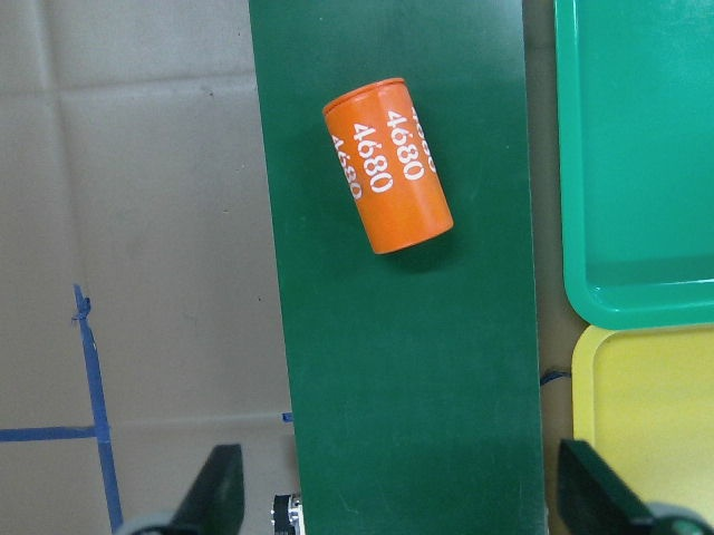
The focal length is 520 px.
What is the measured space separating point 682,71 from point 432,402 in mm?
278

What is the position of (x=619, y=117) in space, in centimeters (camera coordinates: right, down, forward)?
(17.5, -10.0, 35.2)

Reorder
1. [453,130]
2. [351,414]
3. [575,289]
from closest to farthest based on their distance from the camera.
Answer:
[453,130]
[351,414]
[575,289]

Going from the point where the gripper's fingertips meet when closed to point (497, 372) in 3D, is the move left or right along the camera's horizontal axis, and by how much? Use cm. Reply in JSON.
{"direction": "right", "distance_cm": 6.8}

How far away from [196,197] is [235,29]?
4.65 inches

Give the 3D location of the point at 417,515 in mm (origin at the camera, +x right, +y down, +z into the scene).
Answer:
(33, 155, 318)

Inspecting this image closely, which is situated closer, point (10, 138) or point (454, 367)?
point (454, 367)

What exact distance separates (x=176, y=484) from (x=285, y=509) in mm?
100

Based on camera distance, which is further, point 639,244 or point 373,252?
point 639,244

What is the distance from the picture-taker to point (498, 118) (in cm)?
28.5

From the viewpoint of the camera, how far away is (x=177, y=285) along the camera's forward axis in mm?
375

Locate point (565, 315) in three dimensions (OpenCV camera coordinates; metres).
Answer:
(0.146, 0.038, 0.373)

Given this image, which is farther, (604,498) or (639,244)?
(639,244)

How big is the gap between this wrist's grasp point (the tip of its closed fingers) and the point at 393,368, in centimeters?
14.6

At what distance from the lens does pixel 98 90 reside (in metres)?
0.358

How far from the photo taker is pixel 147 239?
0.371 meters

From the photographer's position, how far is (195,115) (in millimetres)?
359

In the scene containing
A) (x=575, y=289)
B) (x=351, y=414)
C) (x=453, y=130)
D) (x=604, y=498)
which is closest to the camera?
(x=604, y=498)

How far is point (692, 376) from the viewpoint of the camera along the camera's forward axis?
375 mm

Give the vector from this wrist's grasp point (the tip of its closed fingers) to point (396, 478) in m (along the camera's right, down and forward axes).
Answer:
(0.009, 0.071, 0.155)

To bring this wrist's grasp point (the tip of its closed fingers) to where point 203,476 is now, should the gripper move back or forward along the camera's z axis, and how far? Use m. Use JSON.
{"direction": "back", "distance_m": 0.035}

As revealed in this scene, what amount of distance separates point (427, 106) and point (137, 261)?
23.4 cm

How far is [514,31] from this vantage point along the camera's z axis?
0.916ft

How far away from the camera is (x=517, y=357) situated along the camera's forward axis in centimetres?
30.4

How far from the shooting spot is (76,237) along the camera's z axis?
37.2 centimetres

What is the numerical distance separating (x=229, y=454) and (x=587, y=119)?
0.323m

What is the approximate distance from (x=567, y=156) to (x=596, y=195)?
4.8 centimetres
